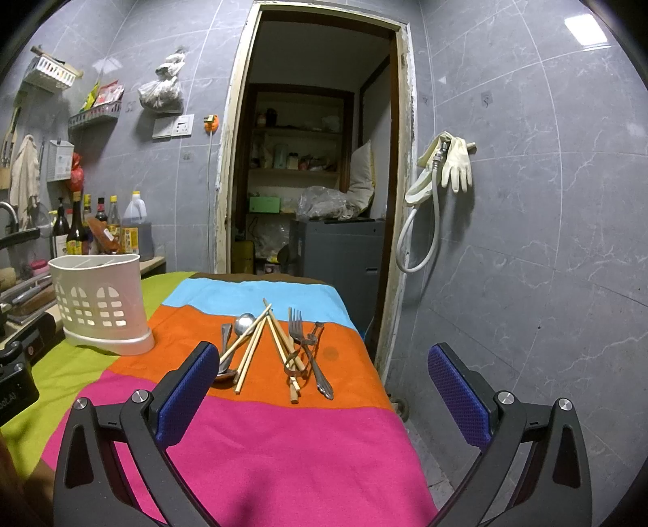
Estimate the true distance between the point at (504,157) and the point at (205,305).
861 mm.

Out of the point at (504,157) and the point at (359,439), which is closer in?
The point at (359,439).

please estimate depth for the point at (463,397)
71 mm.

